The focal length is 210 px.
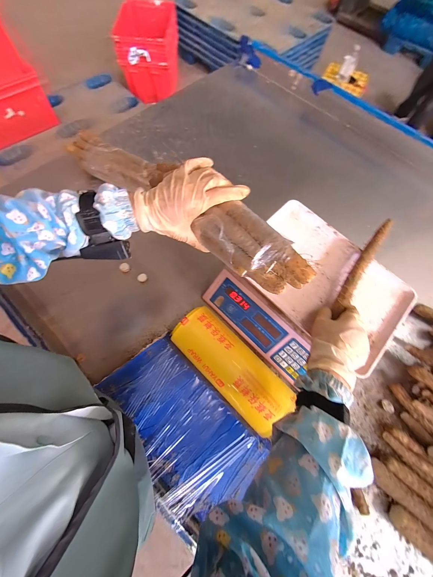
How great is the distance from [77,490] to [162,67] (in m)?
2.588

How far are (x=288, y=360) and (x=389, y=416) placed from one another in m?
0.275

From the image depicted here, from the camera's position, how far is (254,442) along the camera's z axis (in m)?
0.401

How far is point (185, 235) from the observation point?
0.339 m

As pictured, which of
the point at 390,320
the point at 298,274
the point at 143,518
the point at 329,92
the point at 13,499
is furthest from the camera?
the point at 329,92

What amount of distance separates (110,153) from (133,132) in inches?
9.03

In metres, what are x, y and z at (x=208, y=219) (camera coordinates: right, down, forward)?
(-0.013, -0.104, 0.319)

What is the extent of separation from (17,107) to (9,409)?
7.239 feet

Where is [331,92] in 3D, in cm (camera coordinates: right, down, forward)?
(44.4, -75.3, 81.7)

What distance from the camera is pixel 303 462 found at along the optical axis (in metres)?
0.227

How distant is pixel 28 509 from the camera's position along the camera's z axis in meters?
0.135

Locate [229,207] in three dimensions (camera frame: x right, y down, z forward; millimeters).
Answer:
(19, -120, 314)

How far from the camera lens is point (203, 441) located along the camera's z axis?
0.398 m

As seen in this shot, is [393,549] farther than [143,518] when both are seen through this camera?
Yes

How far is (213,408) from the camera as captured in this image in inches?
16.52

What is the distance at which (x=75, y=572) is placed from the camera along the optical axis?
133 mm

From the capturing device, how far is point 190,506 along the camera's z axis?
347 mm

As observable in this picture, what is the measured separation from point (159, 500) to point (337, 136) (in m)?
1.268

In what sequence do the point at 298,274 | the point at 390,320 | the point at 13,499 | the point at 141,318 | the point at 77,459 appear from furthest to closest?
the point at 141,318, the point at 390,320, the point at 298,274, the point at 77,459, the point at 13,499

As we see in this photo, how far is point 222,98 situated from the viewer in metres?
0.834

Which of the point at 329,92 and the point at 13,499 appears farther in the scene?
the point at 329,92

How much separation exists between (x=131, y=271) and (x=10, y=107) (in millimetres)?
1872

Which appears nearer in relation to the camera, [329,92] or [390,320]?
[390,320]
